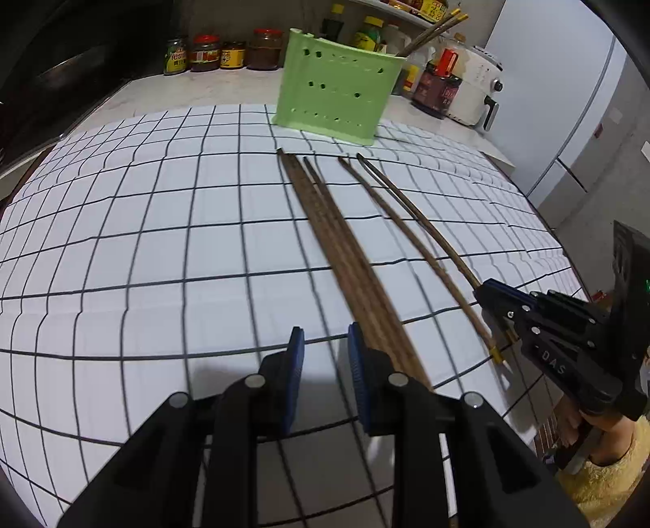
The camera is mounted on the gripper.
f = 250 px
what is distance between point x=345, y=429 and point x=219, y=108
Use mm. 410
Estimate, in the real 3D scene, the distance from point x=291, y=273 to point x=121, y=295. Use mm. 112
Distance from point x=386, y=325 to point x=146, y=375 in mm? 142
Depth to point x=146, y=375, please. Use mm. 98
